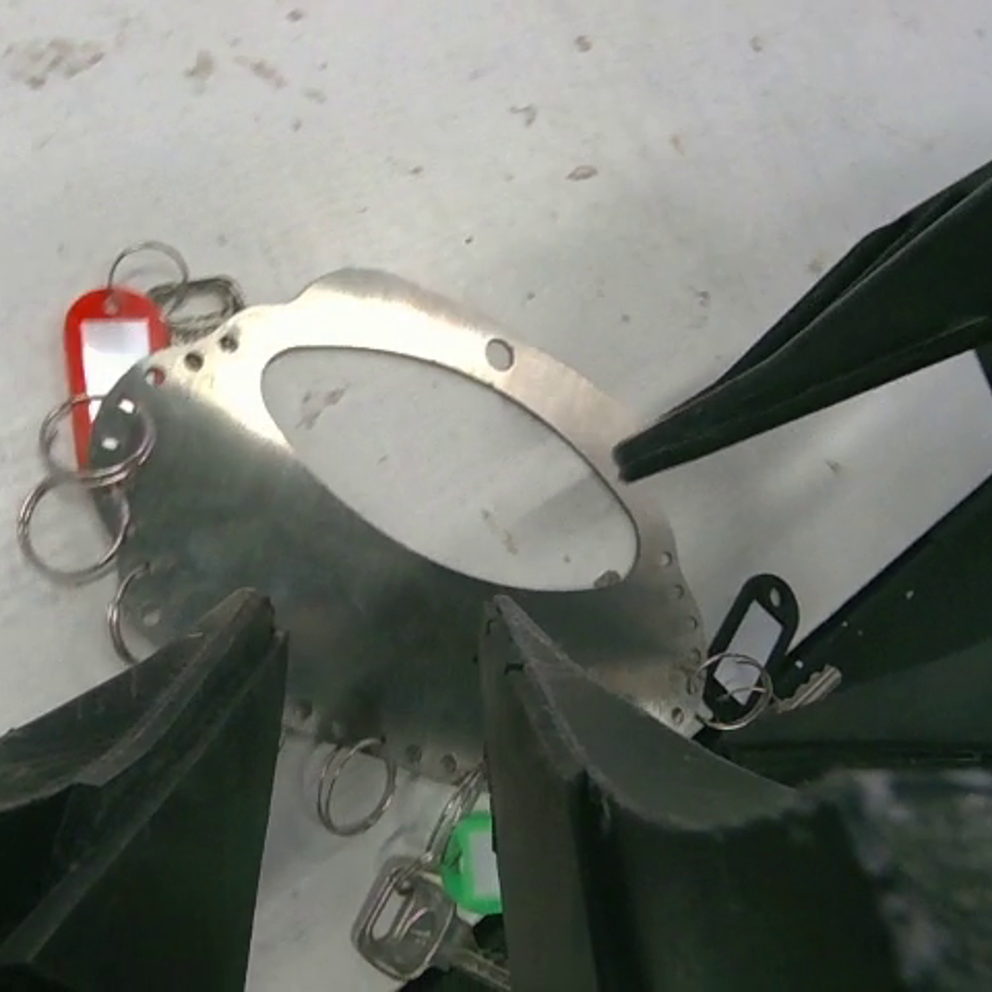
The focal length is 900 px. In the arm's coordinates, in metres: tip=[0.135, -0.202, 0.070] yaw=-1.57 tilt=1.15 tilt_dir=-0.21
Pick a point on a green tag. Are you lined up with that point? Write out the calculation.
Green tag: pixel (468, 858)
Spot straight below the gripper: (269, 634)
Offset right in the picture ≈ 0.049 m
Offset up in the picture ≈ -0.051 m
Picture right, in the arm's axes = (cos(yaw), sin(yaw)) = (cos(-1.57), sin(-1.57)) = (0.001, -1.000)
Picture up, in the arm's axes = (-sin(yaw), cos(yaw)) = (1.000, 0.001)
Move = offset right * picture right + offset up * picture up = 0.049 * (0.001, -1.000) + (-0.051) * (1.000, 0.001) = (-0.051, -0.049) m
Target = tip + move = (0.135, -0.202) + (-0.051, -0.049) = (0.084, -0.251) m
Distance to move = sqrt((-0.051)^2 + (-0.049)^2) = 0.071 m
Lined up (within 0.02 m)? 0.071 >= 0.02, so no
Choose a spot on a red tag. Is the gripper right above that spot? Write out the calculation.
Red tag: pixel (116, 329)
Spot straight below the gripper: (269, 634)
Offset right in the picture ≈ -0.040 m
Offset up in the picture ≈ 0.065 m
Picture right, in the arm's axes = (cos(yaw), sin(yaw)) = (cos(-1.57), sin(-1.57)) = (0.001, -1.000)
Picture up, in the arm's axes = (-sin(yaw), cos(yaw)) = (1.000, 0.001)
Move = offset right * picture right + offset up * picture up = -0.040 * (0.001, -1.000) + 0.065 * (1.000, 0.001) = (0.065, 0.040) m
Target = tip + move = (0.135, -0.202) + (0.065, 0.040) = (0.200, -0.162) m
Distance to move = sqrt(0.065^2 + 0.040^2) = 0.076 m
Lined up (within 0.02 m)? 0.076 >= 0.02, so no
